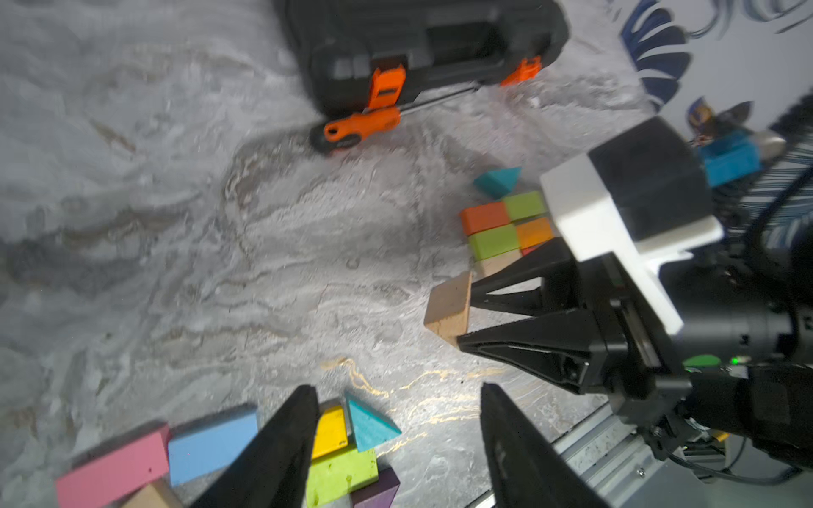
The arm's lateral step to align the jaws with the red block at (111, 477) is 20.3 cm to the left.
Of the teal triangle at (374, 429) and the orange block at (484, 217), the one with less distance to the fingertips is the teal triangle.
Measured along the approach axis, the fingertips are short of the lime green block at (492, 242) by 24.1 cm.
The side of the gripper that the lime green block at (492, 242) is on is the right.
The red block at (111, 477) lies ahead of the gripper tips, along the gripper axis, by 4.5 cm.
